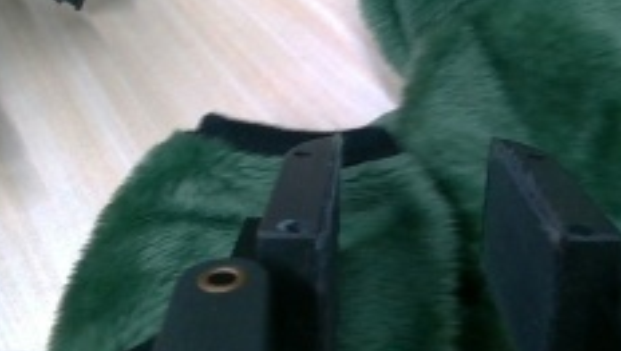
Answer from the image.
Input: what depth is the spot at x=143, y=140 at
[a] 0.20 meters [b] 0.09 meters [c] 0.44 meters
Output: [a]
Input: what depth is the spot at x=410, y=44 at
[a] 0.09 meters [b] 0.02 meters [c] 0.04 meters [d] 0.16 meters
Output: [d]
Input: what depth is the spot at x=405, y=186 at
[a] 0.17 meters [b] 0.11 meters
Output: [b]
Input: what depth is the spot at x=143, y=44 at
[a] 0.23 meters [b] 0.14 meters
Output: [a]
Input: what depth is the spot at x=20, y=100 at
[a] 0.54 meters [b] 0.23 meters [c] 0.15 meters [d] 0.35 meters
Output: [b]
